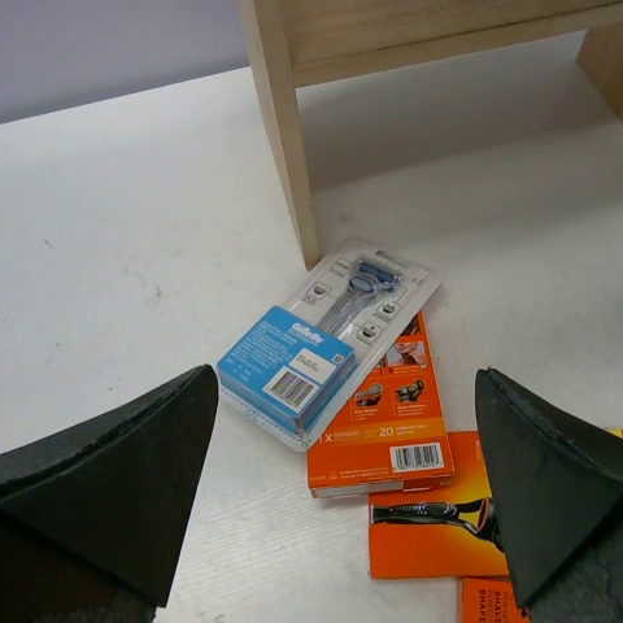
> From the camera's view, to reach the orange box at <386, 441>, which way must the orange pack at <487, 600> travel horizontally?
left
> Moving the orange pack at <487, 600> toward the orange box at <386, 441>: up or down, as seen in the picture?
up
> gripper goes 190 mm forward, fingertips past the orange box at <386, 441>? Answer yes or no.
yes
